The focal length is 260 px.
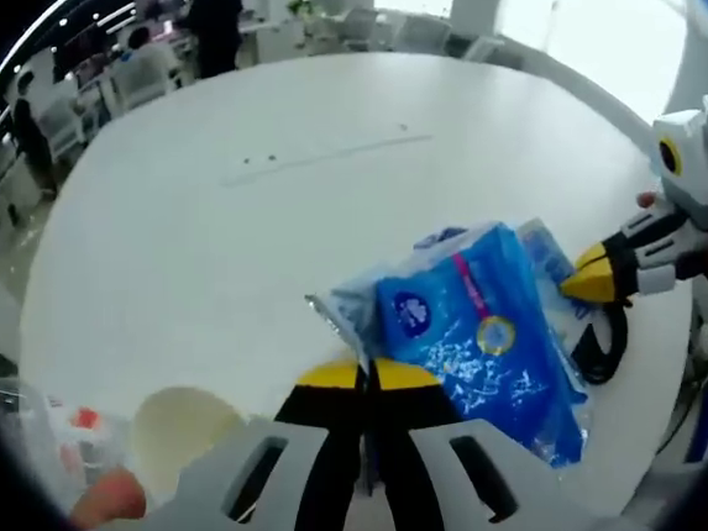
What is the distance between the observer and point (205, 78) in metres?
1.65

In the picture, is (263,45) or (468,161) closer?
(468,161)

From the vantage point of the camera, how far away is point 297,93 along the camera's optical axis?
0.42 metres

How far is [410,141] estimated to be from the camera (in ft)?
1.07

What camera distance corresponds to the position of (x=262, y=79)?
1.609ft

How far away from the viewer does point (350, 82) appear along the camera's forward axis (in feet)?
1.53

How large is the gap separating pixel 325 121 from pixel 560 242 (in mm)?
363

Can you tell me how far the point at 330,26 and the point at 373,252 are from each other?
3095 millimetres

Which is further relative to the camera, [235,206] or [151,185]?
[151,185]

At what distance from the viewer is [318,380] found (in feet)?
0.31

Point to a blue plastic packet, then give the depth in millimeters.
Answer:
[478,329], 115 millimeters

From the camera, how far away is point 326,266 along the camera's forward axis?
0.21 m

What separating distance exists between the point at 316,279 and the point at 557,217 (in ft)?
1.00

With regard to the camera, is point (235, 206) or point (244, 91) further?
point (244, 91)

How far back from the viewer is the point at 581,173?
0.34 m

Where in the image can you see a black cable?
(618, 342)

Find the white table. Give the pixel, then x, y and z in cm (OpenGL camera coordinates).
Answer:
[244, 217], at (-10.8, 4.5, -23.9)

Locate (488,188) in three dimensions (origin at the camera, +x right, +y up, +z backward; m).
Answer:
(0.164, 0.092, -0.280)

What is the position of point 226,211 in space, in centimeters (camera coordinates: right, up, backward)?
(-13.1, 5.3, -24.3)

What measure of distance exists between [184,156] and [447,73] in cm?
73.1
